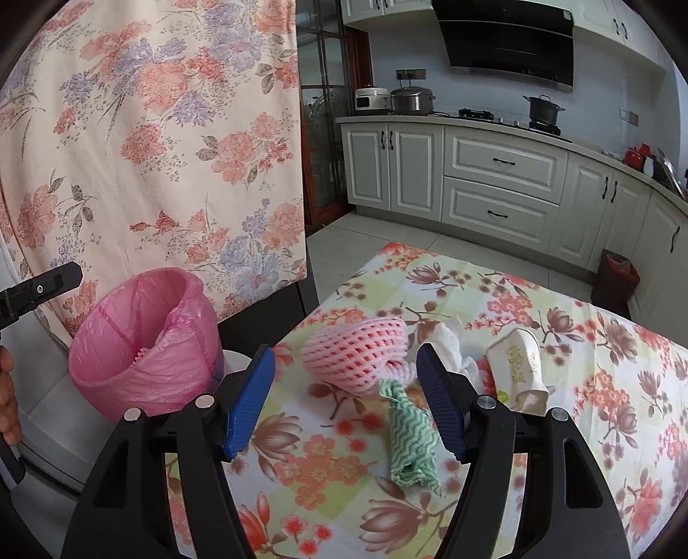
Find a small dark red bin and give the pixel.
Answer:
(615, 275)

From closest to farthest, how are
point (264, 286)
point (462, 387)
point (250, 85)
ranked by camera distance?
point (462, 387)
point (250, 85)
point (264, 286)

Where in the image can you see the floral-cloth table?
[580, 387]

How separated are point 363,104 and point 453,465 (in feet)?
6.807

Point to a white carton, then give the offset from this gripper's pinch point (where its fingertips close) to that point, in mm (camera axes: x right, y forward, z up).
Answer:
(518, 370), offset (163, 74, -45)

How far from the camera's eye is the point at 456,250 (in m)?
1.555

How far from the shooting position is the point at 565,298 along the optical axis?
0.306 meters

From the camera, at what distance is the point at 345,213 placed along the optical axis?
84.21 inches

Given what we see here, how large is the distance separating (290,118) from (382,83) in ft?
6.078

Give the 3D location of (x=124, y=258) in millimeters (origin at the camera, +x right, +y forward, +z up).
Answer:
(-404, 356, 47)

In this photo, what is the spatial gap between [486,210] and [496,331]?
138.3 centimetres

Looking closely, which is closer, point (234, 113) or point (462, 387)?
point (462, 387)

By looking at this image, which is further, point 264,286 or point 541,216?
point 541,216

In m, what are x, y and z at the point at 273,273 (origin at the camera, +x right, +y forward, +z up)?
(-0.186, 0.664, 0.027)

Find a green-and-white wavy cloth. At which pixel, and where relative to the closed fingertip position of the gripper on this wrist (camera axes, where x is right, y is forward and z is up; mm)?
(410, 439), offset (50, 48, -84)

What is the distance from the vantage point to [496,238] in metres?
1.452

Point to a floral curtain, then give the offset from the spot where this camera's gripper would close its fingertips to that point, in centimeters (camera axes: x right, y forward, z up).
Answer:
[150,129], offset (-32.9, 16.8, 29.7)

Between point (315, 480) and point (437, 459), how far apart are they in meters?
0.107

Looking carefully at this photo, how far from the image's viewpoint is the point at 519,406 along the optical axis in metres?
0.179

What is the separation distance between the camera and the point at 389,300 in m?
0.356

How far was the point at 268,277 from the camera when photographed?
2.143ft

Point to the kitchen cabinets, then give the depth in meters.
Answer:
(497,193), 1.291 meters

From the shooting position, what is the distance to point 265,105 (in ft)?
1.547
